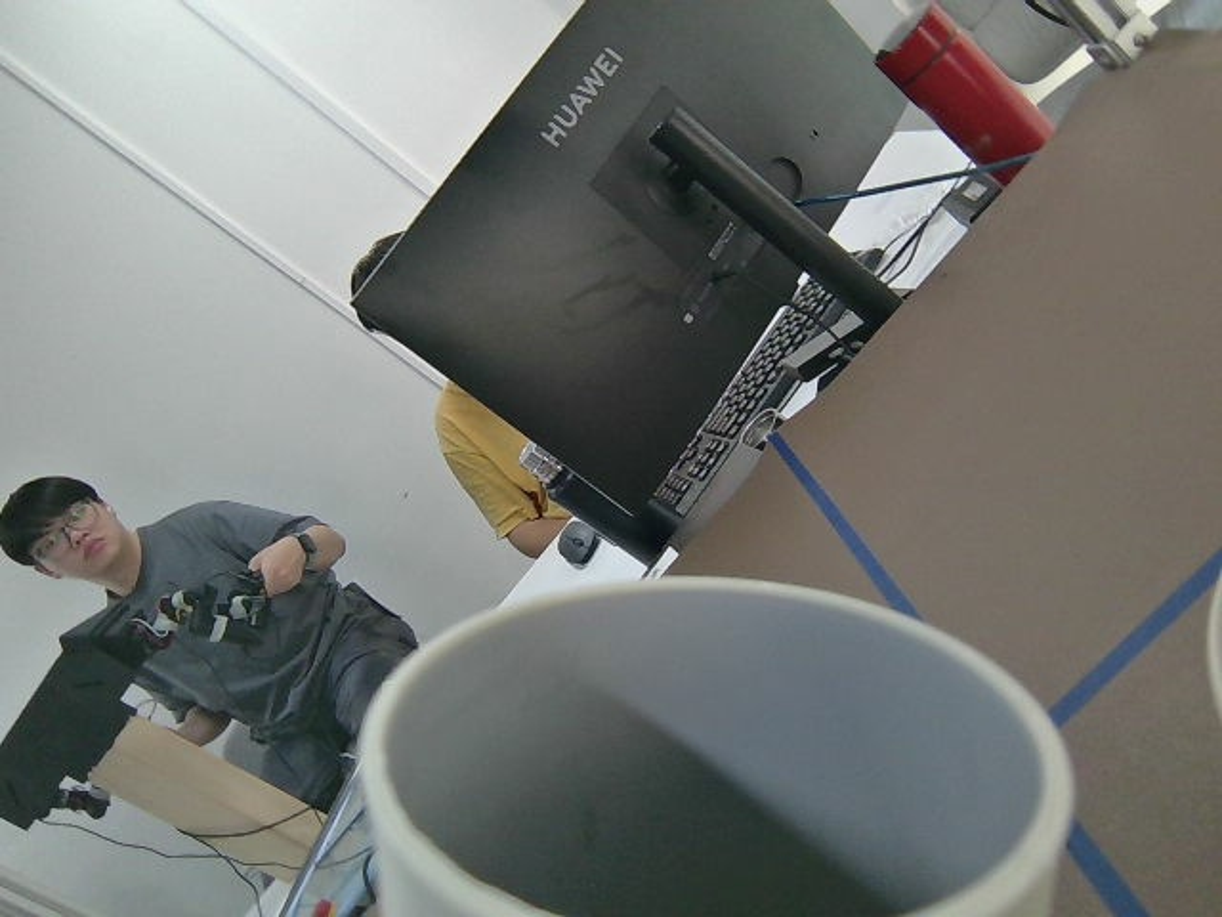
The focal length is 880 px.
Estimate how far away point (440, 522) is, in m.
2.76
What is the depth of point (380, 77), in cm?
237.2
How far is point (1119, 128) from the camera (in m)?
0.59
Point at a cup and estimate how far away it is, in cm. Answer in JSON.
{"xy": [701, 746], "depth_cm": 15.4}
